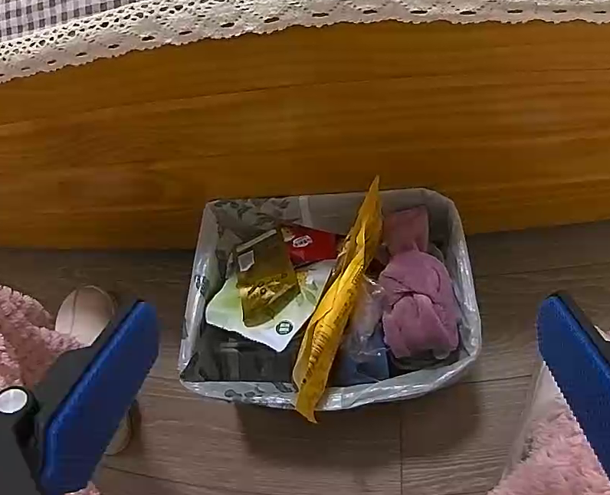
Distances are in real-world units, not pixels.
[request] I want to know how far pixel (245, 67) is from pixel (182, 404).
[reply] 43.0 cm
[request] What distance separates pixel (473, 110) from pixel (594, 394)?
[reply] 41.0 cm
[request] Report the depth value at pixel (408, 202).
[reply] 48.0 cm
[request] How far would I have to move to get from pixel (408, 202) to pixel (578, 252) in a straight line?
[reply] 29.6 cm
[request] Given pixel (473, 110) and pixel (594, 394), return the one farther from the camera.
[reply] pixel (473, 110)
